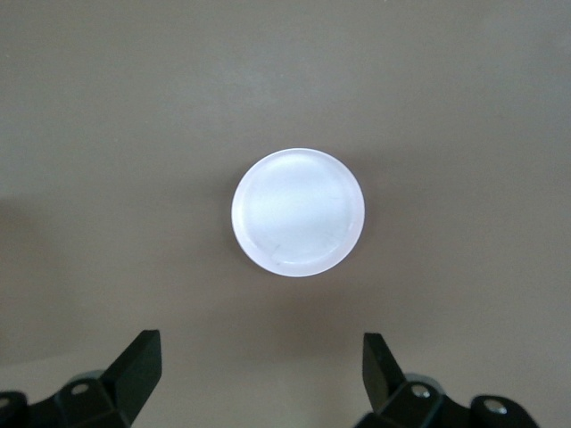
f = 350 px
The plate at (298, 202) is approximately 0.187 meters in width.
